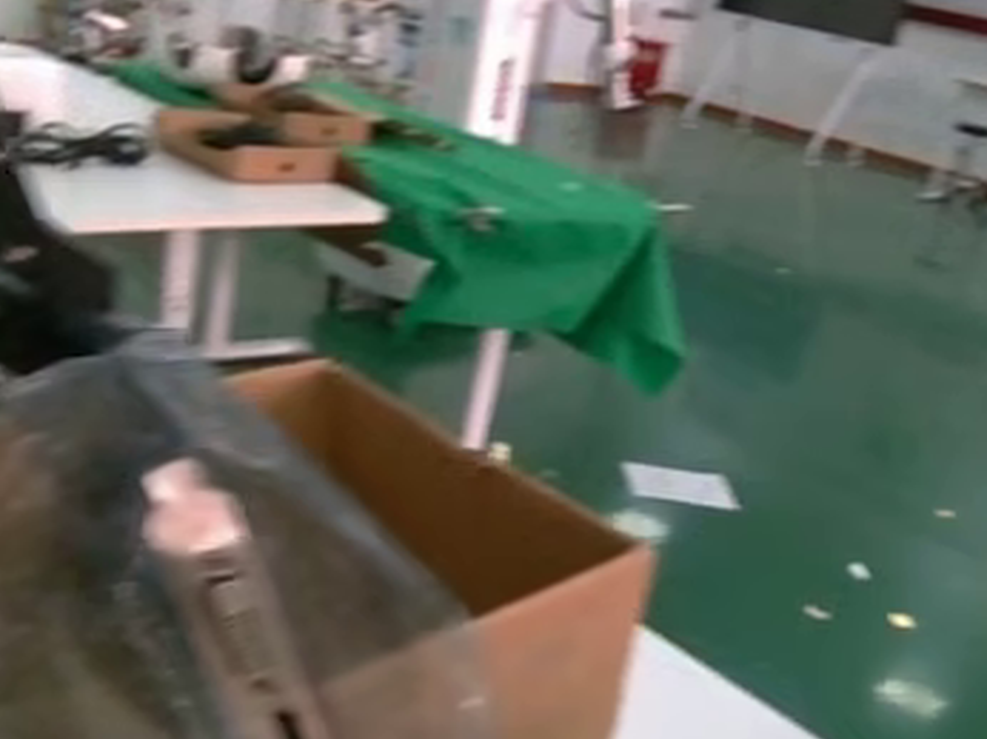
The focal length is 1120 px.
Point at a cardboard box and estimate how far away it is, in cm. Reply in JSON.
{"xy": [181, 129], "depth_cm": 173.0}
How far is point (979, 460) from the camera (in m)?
3.204
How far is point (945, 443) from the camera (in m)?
3.278
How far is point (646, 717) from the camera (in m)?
0.657
